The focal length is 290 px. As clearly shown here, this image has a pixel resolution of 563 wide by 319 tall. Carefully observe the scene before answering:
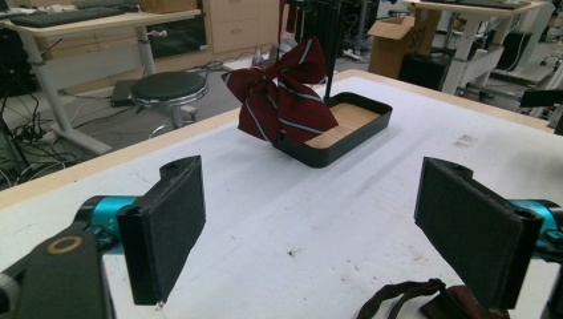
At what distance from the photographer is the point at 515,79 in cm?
260.1

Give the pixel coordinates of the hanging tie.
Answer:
[282,100]

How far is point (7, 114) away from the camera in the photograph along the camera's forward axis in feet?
5.687

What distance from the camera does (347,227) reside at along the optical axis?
289 millimetres

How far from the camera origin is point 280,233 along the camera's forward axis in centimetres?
28.1

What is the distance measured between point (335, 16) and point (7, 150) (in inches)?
59.23

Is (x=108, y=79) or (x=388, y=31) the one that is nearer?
(x=388, y=31)

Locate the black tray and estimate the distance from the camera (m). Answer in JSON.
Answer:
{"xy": [344, 125], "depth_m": 0.453}

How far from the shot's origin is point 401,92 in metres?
0.611

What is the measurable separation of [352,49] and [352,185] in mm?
3292

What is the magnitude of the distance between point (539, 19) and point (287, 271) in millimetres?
3614

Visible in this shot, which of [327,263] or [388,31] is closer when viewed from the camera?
[327,263]

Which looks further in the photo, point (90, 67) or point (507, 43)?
point (507, 43)

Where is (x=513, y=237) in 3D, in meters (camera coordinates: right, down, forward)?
(0.051, 0.017, 0.063)

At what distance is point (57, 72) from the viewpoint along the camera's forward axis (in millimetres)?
1437

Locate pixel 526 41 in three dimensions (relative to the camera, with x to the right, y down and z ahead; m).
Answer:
(2.316, -1.113, 2.708)

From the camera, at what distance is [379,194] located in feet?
1.094

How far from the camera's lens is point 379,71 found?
2.188 m

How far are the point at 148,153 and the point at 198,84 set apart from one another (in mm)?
901
